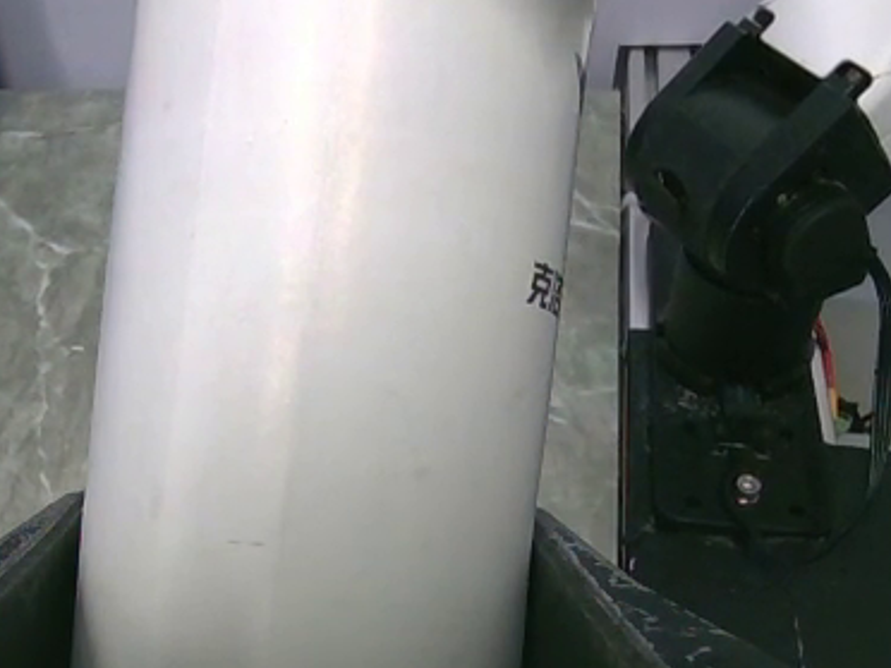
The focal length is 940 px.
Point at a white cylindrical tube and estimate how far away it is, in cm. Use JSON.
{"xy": [355, 108], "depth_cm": 10.0}
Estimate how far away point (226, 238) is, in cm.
10.2
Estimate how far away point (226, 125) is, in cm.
10.3
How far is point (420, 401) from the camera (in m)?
0.102
